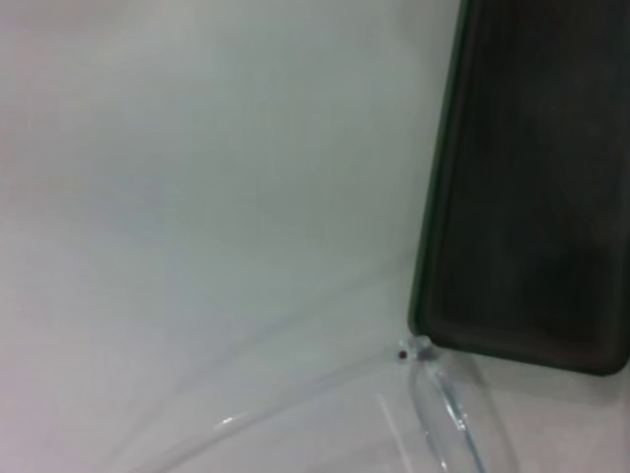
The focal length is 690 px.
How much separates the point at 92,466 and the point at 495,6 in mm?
203

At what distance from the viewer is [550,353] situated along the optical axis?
22.5 centimetres

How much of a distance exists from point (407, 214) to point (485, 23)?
0.230 feet

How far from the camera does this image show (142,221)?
237 millimetres

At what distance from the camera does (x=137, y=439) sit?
227mm

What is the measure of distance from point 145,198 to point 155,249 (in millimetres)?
18

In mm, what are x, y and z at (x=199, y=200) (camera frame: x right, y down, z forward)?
(-40, -12, 239)

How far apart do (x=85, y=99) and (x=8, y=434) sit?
114mm

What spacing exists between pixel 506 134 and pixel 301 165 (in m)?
0.070

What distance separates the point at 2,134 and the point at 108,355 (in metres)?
0.084

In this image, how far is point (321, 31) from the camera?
0.818 feet

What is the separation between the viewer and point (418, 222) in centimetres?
23.9

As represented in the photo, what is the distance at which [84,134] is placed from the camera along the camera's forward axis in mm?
241

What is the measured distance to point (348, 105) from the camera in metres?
0.246

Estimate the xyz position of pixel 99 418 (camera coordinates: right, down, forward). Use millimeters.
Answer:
(-70, 59, 227)

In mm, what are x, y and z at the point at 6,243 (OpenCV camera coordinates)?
(-103, 2, 234)

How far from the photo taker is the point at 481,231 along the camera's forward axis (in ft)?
0.750

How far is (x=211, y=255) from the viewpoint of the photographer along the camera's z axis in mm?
236
